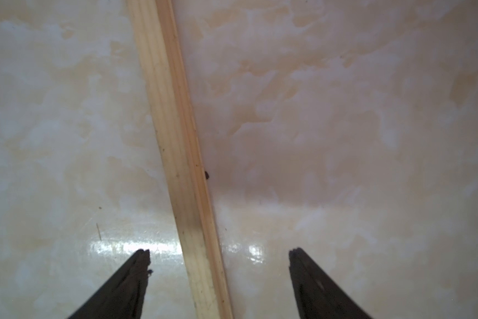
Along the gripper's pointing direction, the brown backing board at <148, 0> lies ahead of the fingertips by 1.7 inches.
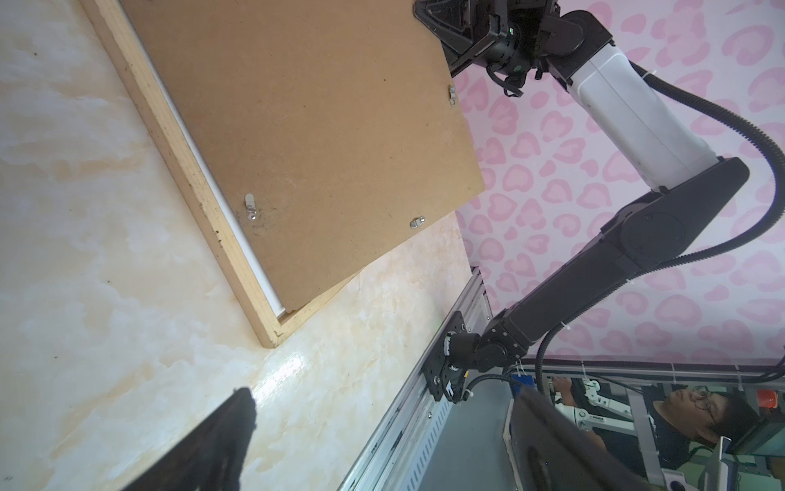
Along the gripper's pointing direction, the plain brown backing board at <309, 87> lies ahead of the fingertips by 9.4 inches.
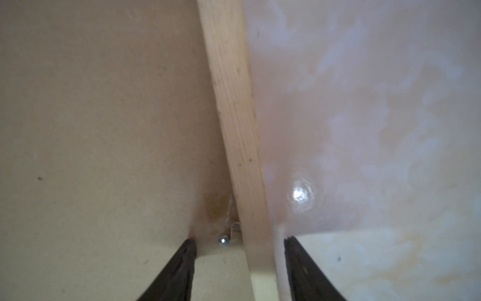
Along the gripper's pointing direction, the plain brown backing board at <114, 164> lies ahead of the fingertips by 0.6 inches.
